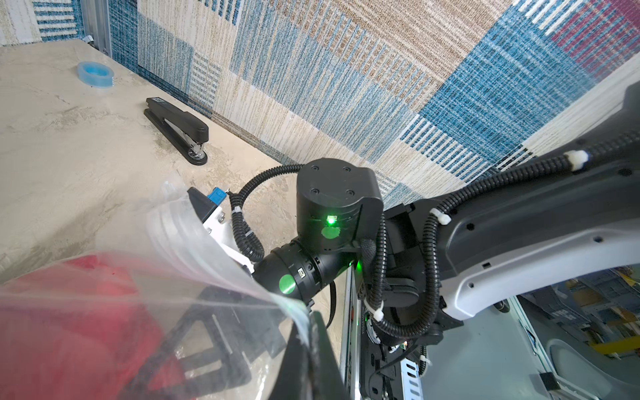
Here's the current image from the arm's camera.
(1) Any idea how far the stapler near <177, 129> is from pixel <306, 201> (millimeters)?
Solution: 378 mm
(2) From the viewpoint of this shot, is the stapler near <177, 129> under 600 mm away? True or false?
Solution: true
(3) Pixel <309, 229> is how far from the camera (millimeters)?
Solution: 195 mm
